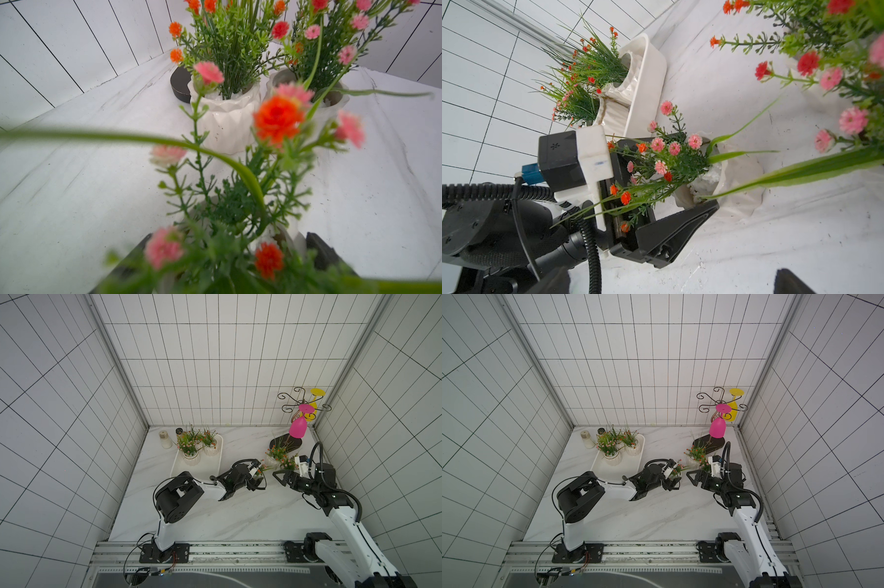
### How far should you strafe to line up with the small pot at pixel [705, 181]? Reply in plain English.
Something like 3.4 centimetres to the right.

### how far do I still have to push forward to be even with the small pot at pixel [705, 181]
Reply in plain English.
Still 12.3 centimetres.

